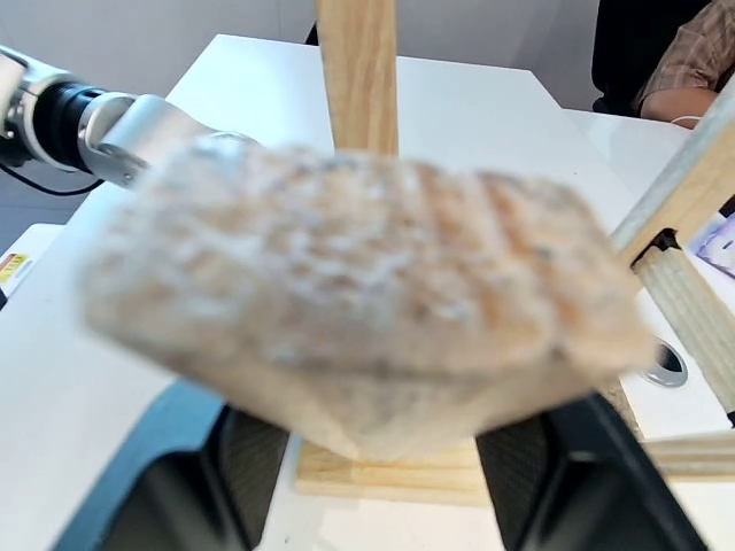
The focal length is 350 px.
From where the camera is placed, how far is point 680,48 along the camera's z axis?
2.380 ft

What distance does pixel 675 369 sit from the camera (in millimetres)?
300

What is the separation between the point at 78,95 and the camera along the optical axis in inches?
10.69

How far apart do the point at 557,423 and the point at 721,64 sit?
1.055 m

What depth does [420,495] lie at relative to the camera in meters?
0.221

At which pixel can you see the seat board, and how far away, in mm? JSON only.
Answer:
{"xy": [380, 474], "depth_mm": 226}

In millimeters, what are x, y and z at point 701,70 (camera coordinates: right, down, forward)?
(674, -457, 694)

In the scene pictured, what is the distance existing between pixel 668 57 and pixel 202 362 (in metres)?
1.104

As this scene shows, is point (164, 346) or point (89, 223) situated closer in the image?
point (164, 346)

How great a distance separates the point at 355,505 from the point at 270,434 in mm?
170

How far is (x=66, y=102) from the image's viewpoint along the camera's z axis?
0.890ft

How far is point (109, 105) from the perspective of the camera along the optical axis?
0.264m

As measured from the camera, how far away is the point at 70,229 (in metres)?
0.325

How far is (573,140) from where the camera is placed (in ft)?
1.909

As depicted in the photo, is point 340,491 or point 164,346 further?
point 340,491

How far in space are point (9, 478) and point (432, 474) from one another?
10.31 inches

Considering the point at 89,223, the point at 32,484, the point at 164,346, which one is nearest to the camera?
the point at 164,346

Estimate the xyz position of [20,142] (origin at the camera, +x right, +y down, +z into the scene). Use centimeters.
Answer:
(-29.5, -12.6, 28.6)
